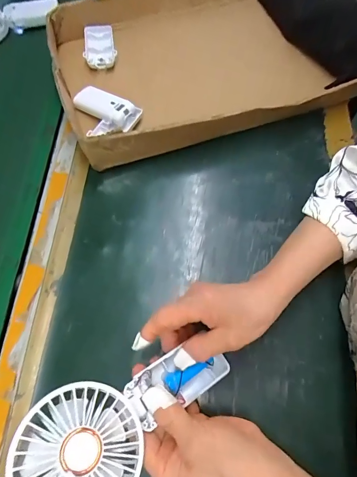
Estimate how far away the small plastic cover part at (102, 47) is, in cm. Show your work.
Opposite edges: (100, 25), (100, 69)
Actual size ≈ 7.2 cm
Size in the image = 69 - 25 = 44 px
Focal length ≈ 320 px
Depth = focal length × actual size / size in the image = 320 × 7.2 / 44 = 52.4 cm
